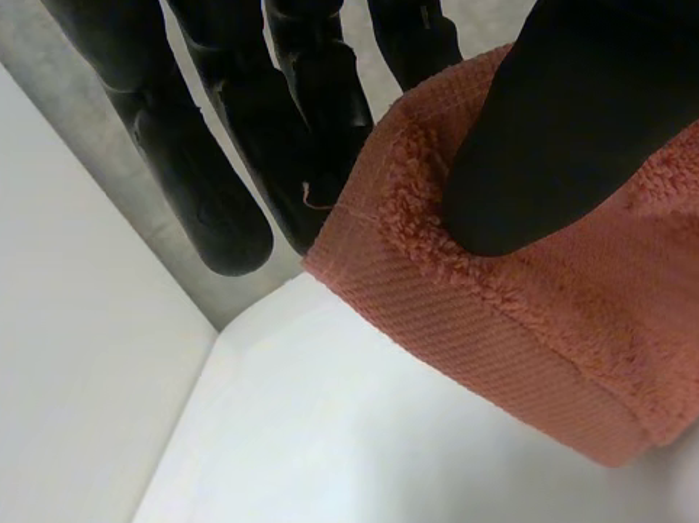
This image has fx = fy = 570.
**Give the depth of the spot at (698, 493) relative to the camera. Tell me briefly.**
Approximately 166 millimetres.

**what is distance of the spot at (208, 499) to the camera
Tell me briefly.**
Around 364 millimetres.

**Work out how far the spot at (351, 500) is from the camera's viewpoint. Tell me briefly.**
That's 273 millimetres.

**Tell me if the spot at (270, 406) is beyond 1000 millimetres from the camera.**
no

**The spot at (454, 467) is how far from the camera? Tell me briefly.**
The spot at (454, 467) sits about 245 millimetres away.

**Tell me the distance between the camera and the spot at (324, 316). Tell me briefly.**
Somewhere near 512 millimetres.

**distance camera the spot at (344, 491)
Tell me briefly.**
282 millimetres.

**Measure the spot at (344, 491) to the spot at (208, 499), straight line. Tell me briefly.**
Around 125 millimetres, point to point.

